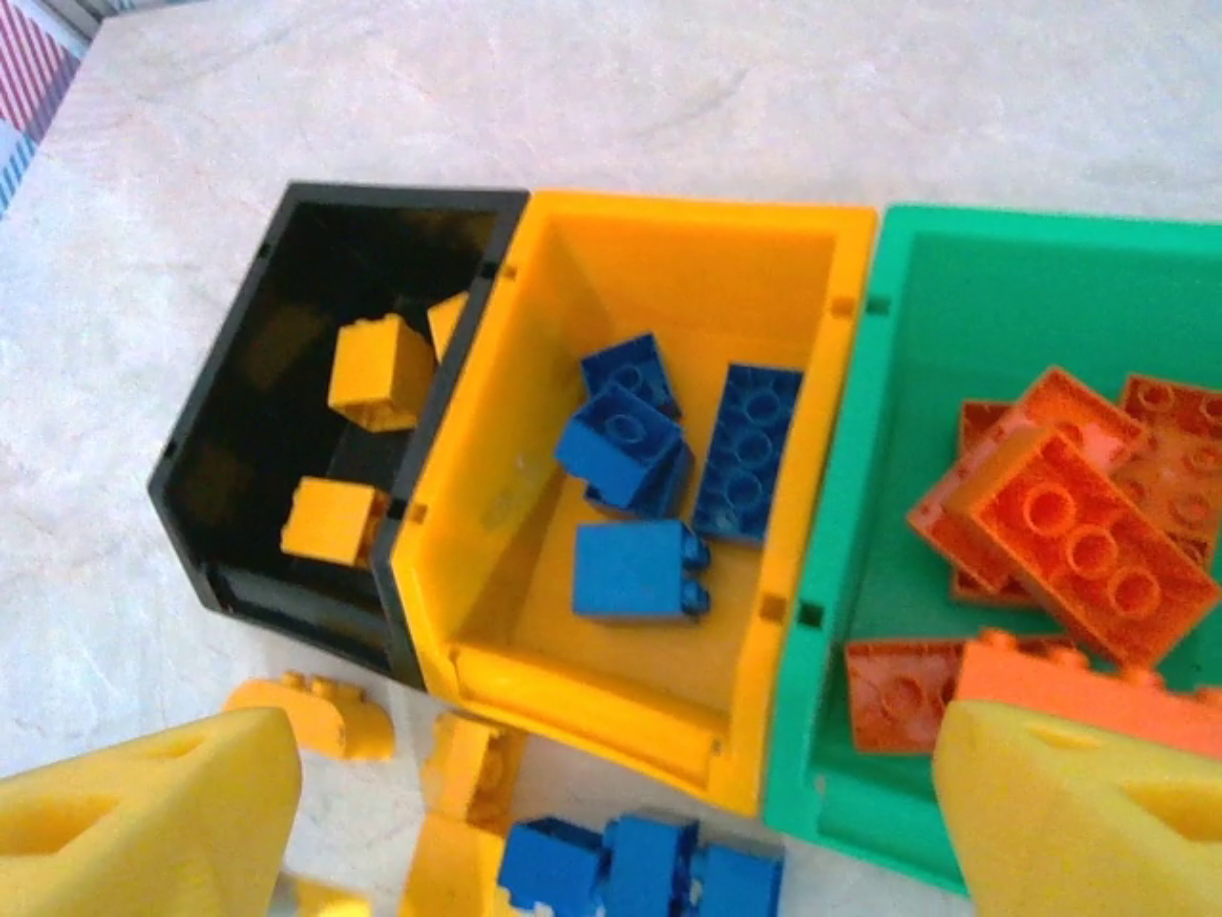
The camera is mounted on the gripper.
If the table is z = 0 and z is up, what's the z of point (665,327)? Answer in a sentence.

Relative to the table, the height of point (665,327) is 2.1 centimetres.

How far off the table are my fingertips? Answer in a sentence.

The fingertips are 18.1 centimetres off the table.

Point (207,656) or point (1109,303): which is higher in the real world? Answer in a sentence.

Of point (207,656) and point (1109,303), point (1109,303) is higher.

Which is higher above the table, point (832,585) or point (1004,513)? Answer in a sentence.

The one that's higher is point (832,585).

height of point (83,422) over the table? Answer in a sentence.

Relative to the table, the height of point (83,422) is 0.0 centimetres.

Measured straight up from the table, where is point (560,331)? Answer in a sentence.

Point (560,331) is 4.7 centimetres above the table.

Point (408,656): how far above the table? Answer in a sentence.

Measured up from the table, point (408,656) is at 4.5 centimetres.

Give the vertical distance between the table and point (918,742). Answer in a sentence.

Relative to the table, the height of point (918,742) is 2.5 centimetres.

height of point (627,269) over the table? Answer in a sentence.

Relative to the table, the height of point (627,269) is 5.4 centimetres.

